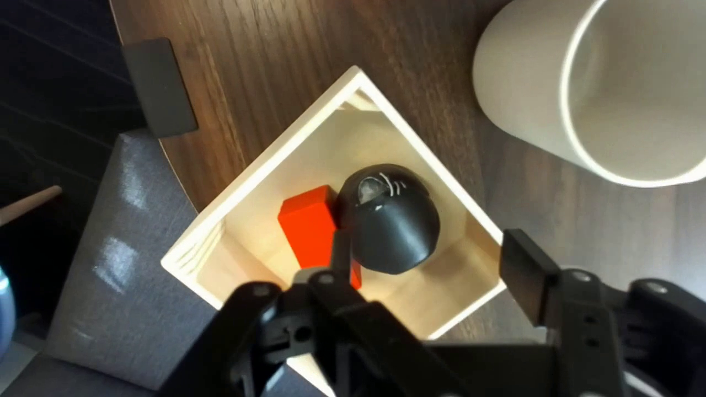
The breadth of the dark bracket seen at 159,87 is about 1.1 inches.
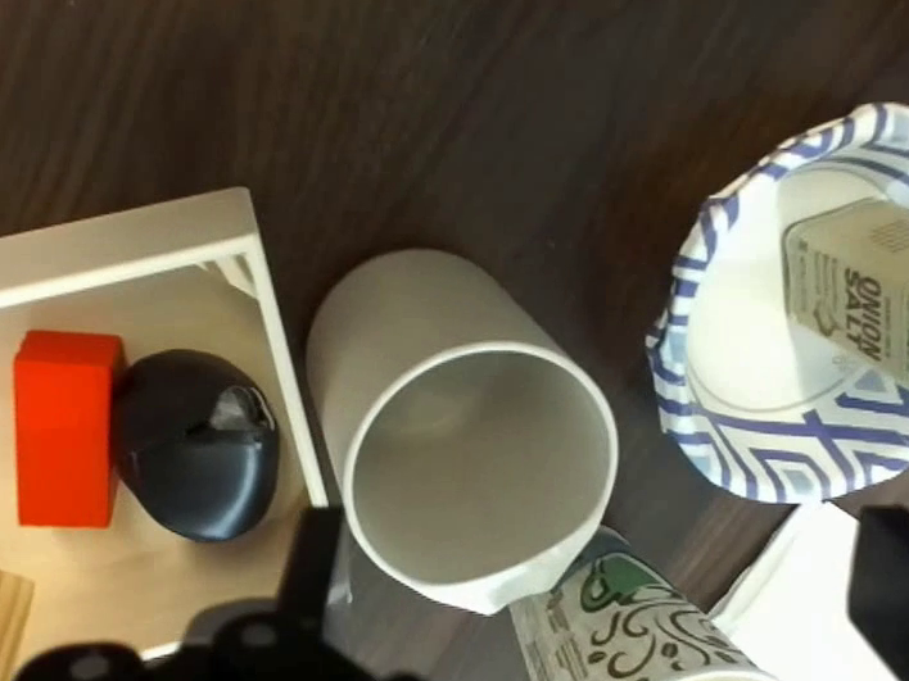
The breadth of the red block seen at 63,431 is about 1.1 inches.
